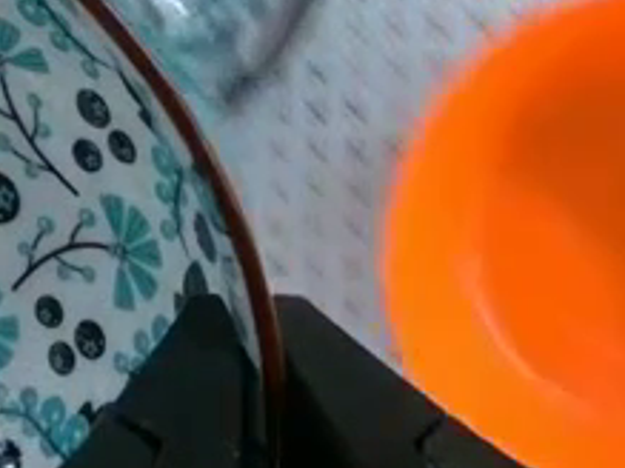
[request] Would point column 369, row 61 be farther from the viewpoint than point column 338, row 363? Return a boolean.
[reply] true
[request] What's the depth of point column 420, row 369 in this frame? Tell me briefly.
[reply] It's roughly 22.0 cm from the lens.
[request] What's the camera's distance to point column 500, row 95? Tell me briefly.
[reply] It's 22.0 cm away.
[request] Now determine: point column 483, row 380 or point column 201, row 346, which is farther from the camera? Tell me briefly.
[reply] I'd go with point column 483, row 380.
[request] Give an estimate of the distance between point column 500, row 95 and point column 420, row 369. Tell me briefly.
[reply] ~6.5 cm
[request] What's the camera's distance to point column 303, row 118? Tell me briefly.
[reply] Close to 27.4 cm.
